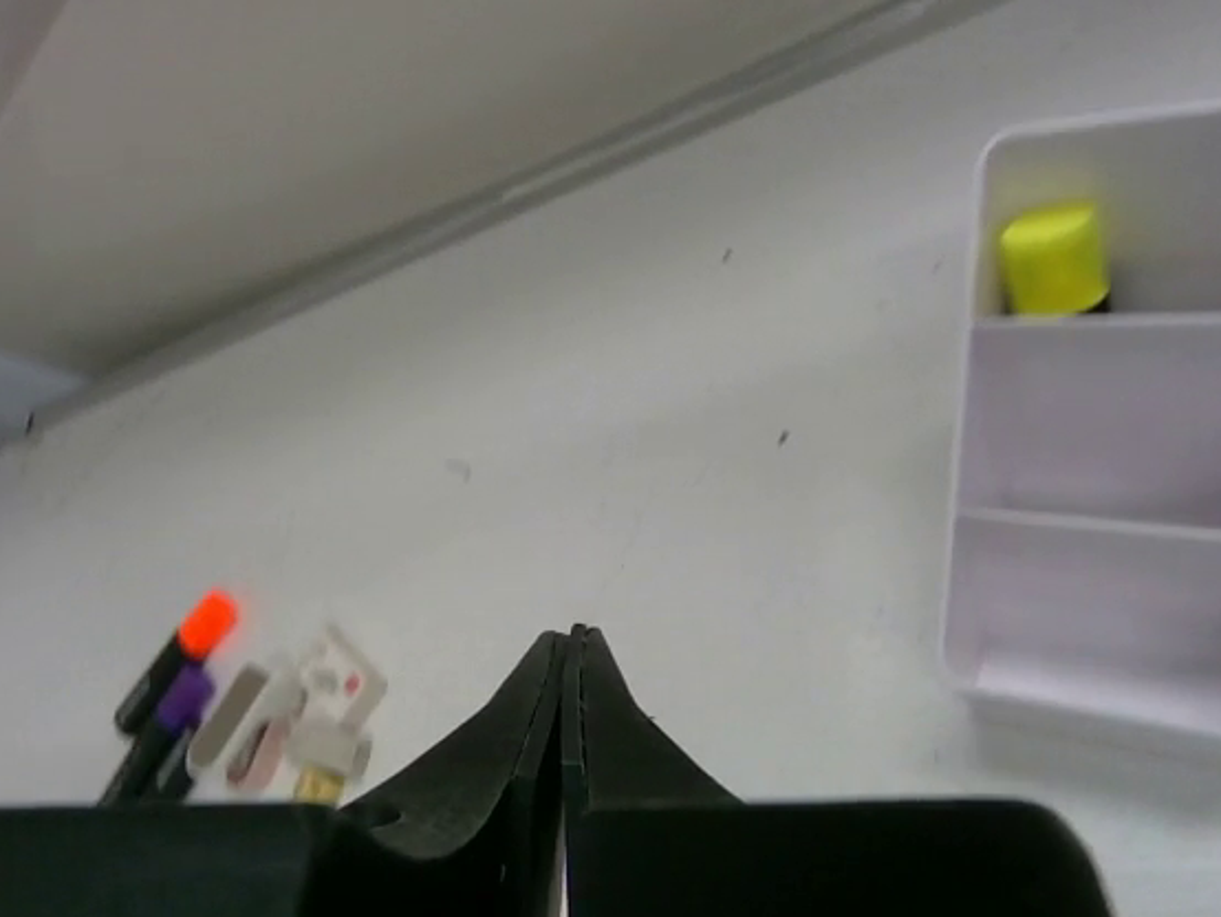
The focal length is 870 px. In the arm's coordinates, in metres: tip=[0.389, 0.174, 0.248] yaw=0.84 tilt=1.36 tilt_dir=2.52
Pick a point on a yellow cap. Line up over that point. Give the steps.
Yellow cap: at (1052, 247)
Spot straight below the gripper: (879, 815)
Offset right in the image ≈ 0.098 m
Offset up in the image ≈ 0.139 m
Image right, in the arm's axes = (cos(yaw), sin(yaw)) = (cos(0.84), sin(0.84)) = (0.667, 0.745)
Image up, in the arm's axes = (-sin(yaw), cos(yaw)) = (-0.745, 0.667)
Move = offset right · image right + offset up · image up = 0.098 · (0.667, 0.745) + 0.139 · (-0.745, 0.667) = (-0.038, 0.166) m
Target = tip + move = (0.389, 0.174) + (-0.038, 0.166) = (0.351, 0.340) m
Length of the move = √((-0.038)² + 0.166²) = 0.170 m
Lined up to begin with (within 0.02 m)? 0.170 ≥ 0.02, so no
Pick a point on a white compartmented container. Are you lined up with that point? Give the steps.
White compartmented container: at (1125, 567)
Spot straight below the gripper: (879, 815)
Offset right in the image ≈ 0.096 m
Offset up in the image ≈ 0.052 m
Image right, in the arm's axes = (cos(yaw), sin(yaw)) = (cos(0.84), sin(0.84)) = (0.667, 0.745)
Image up, in the arm's axes = (-sin(yaw), cos(yaw)) = (-0.745, 0.667)
Move = offset right · image right + offset up · image up = 0.096 · (0.667, 0.745) + 0.052 · (-0.745, 0.667) = (0.025, 0.106) m
Target = tip + move = (0.389, 0.174) + (0.025, 0.106) = (0.414, 0.280) m
Length of the move = √(0.025² + 0.106²) = 0.109 m
Lined up (within 0.02 m)? 0.109 ≥ 0.02, so no
